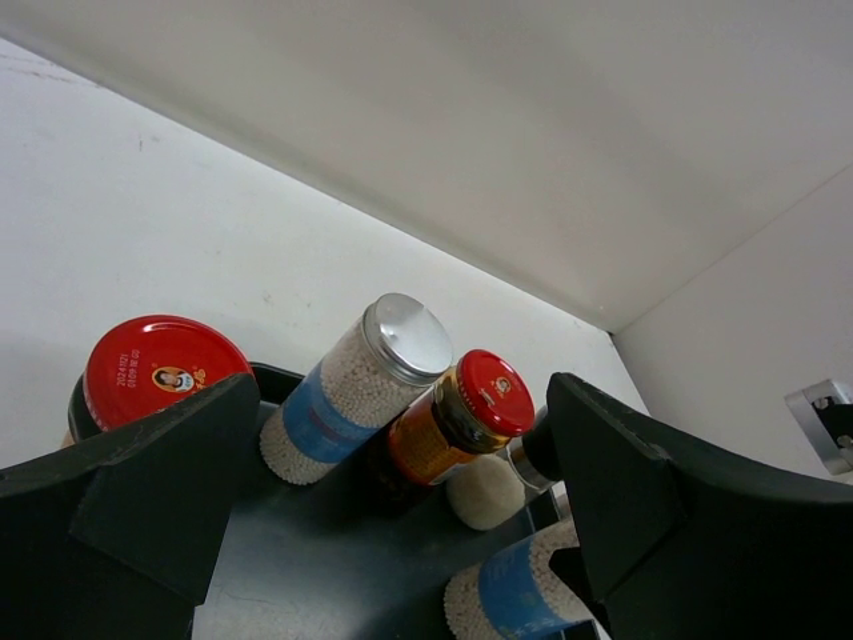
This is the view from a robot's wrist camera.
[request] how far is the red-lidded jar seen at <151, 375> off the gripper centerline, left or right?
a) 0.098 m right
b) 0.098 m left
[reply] b) 0.098 m left
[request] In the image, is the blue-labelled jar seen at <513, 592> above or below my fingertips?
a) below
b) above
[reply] a) below
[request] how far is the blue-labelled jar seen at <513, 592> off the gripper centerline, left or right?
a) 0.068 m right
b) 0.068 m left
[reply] a) 0.068 m right
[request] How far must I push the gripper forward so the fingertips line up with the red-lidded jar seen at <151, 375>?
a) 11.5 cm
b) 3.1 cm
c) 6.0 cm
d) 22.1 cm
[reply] b) 3.1 cm
